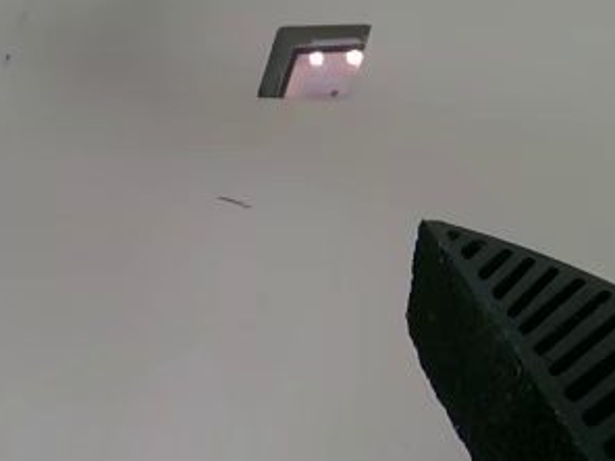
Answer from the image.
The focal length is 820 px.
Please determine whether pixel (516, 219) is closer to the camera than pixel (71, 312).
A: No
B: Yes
B
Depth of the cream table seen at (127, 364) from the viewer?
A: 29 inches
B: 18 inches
B
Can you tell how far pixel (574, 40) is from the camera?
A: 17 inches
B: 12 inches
A
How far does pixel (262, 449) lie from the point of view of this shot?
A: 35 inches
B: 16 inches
B
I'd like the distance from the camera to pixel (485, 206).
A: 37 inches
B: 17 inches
B
